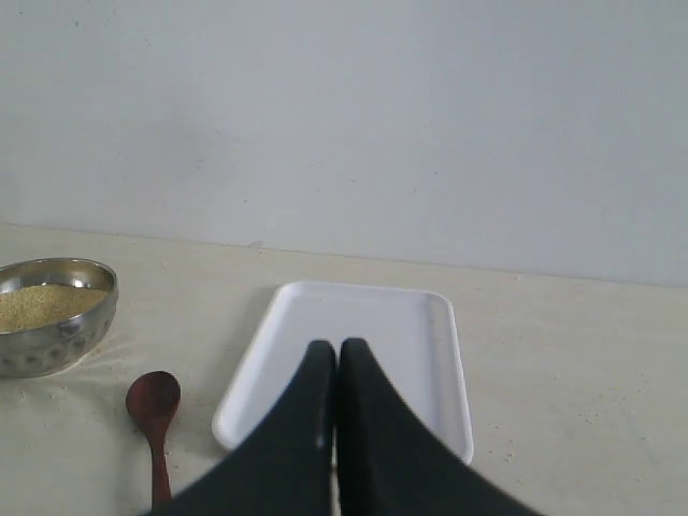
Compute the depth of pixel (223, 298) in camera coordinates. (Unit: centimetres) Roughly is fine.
Close to 60 centimetres.
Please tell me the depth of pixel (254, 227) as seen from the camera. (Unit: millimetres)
I'd estimate 713 millimetres.
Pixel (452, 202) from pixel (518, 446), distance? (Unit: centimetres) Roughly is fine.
roughly 32 centimetres
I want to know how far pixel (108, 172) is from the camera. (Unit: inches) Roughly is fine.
It's about 28 inches away.
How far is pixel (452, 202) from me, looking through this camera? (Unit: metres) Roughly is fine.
Maybe 0.65 metres.
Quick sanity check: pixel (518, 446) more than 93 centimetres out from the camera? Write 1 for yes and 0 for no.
0
